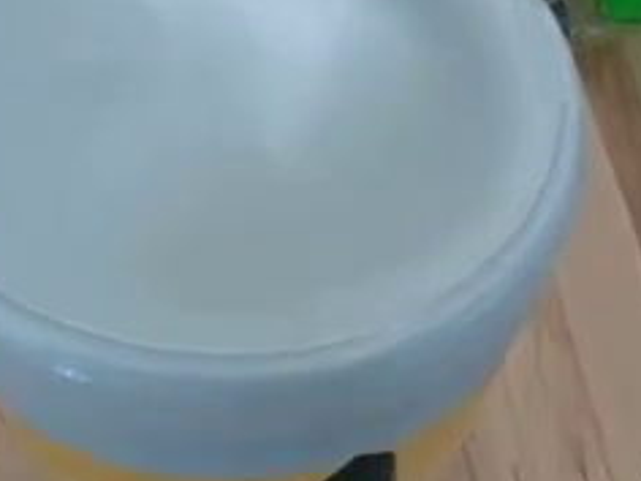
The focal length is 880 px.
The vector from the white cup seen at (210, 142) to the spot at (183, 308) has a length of 0.026 meters.
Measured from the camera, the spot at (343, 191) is 0.124 meters away.
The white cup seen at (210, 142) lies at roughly 0.127 meters from the camera.
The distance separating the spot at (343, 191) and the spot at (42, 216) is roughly 0.039 meters.
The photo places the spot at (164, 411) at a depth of 0.111 meters.
